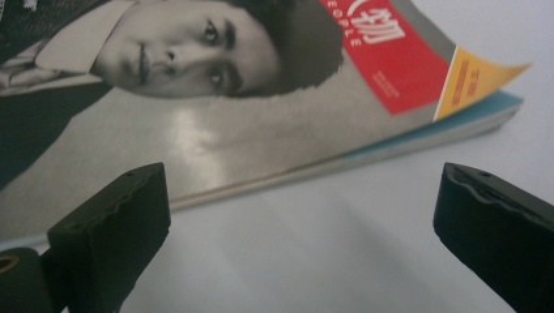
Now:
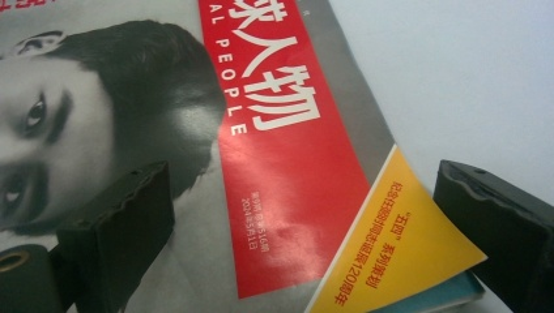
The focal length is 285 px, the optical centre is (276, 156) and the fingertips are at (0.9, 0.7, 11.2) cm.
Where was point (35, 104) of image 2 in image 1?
[207, 27]
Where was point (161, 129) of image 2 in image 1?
[303, 42]
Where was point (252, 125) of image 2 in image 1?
[363, 41]
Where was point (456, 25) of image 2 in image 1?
out of view
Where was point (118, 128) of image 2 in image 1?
[274, 40]
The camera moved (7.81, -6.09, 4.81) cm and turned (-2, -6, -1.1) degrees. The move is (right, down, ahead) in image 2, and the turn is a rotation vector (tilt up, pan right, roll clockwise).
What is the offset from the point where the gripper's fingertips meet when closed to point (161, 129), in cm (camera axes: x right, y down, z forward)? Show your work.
In image 1: (303, 42)
Lens distortion: small
Corrected for the turn = (303, 42) rotated by (2, 6, 1.1) degrees = (337, 29)
Disparity in x = 337 - 161 = 176 px
Pixels from centre = 337 - 276 = 61 px
Depth = (focal length * move right - pixels from centre * move ahead) / disparity = (285 * 7.81 - 61 * 4.81) / 176 = (2225.85 - 293.41) / 176 = 1932.44 / 176 = 11.0 cm
Right of the camera = (x - centre x) * depth / focal length = (161 - 276) * 11.0 / 285 = -4.4 cm
Down from the camera = (y - centre y) * depth / focal length = (129 - 156) * 11.0 / 285 = -1.0 cm
From the fingertips = (right, down, depth) - fingertips = (-4.4, -1.0, 11.0) - (0.9, 0.7, 11.2) = (-5.3, -1.7, -0.2) cm
Between the fingers? no
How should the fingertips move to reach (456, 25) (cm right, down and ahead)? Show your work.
In image 1: out of view, so can't triangulate
Depth ~ 13.8 cm
Right of the camera = (x - centre x) * depth / focal length = (456 - 276) * 13.8 / 285 = 8.7 cm
Down from the camera = (y - centre y) * depth / focal length = (25 - 156) * 13.8 / 285 = -6.3 cm
From the fingertips = (right, down, depth) - fingertips = (8.7, -6.3, 13.8) - (0.9, 0.7, 11.2) = (7.8, -7.0, 2.6) cm
Between the fingers? no
